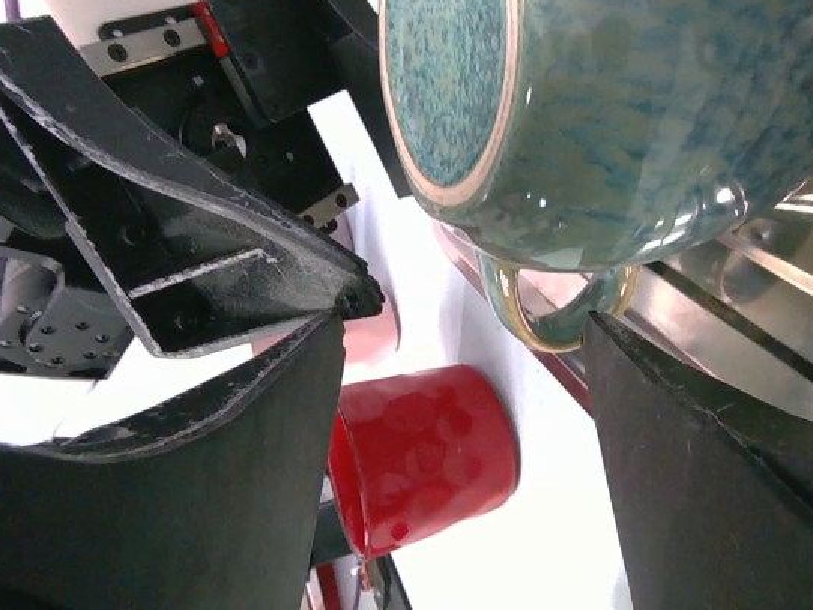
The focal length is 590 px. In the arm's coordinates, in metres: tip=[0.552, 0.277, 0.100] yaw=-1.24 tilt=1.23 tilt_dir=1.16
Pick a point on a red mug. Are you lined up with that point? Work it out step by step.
Red mug: at (423, 459)
Where the gripper would land, going straight down: (642, 283)
Offset right in the image ≈ -0.112 m
Offset up in the image ≈ -0.111 m
Image right, in the arm's axes = (cos(yaw), sin(yaw)) = (cos(-1.24), sin(-1.24)) = (0.325, -0.946)
Image up, in the arm's axes = (-sin(yaw), cos(yaw)) = (0.946, 0.325)
Move = offset right · image right + offset up · image up = -0.112 · (0.325, -0.946) + (-0.111) · (0.946, 0.325) = (-0.141, 0.070) m
New position = tip + move = (0.552, 0.277) + (-0.141, 0.070) = (0.411, 0.347) m
Distance to move = √((-0.141)² + 0.070²) = 0.157 m
Lined up (within 0.02 m)? 0.157 ≥ 0.02, so no
